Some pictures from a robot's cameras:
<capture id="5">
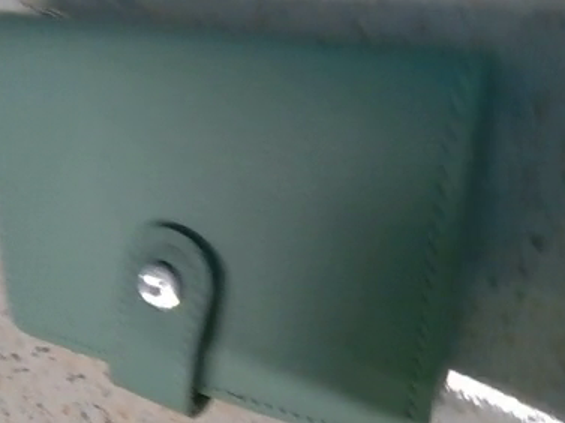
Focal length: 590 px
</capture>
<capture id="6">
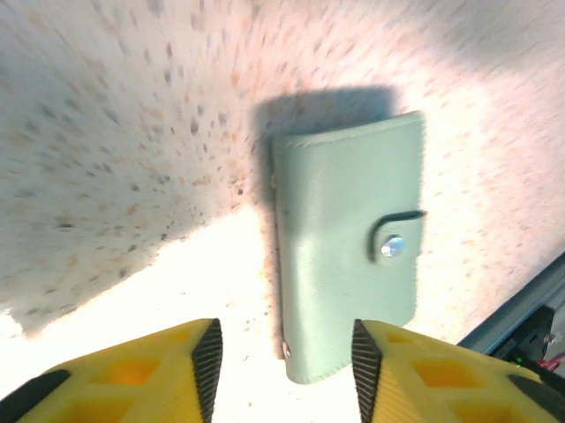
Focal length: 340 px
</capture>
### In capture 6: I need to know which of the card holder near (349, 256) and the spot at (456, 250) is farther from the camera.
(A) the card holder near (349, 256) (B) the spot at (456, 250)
B

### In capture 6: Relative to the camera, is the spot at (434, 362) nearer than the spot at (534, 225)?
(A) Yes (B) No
A

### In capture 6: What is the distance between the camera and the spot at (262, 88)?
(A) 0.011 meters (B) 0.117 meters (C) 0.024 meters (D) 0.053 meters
B

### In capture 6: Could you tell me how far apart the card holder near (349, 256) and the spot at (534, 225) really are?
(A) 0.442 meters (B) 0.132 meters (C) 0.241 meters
C

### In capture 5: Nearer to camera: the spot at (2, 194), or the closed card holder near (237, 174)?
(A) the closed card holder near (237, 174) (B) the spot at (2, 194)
A

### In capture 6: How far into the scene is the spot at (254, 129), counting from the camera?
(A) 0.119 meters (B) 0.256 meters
A

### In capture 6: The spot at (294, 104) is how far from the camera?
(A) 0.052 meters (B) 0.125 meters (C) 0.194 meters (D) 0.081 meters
B

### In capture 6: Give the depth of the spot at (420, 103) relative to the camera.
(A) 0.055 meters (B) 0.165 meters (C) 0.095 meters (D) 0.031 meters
B

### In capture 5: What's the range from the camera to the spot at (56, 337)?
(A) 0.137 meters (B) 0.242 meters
A

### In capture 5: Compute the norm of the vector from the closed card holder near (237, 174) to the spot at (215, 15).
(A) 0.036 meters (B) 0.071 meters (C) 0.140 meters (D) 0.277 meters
A

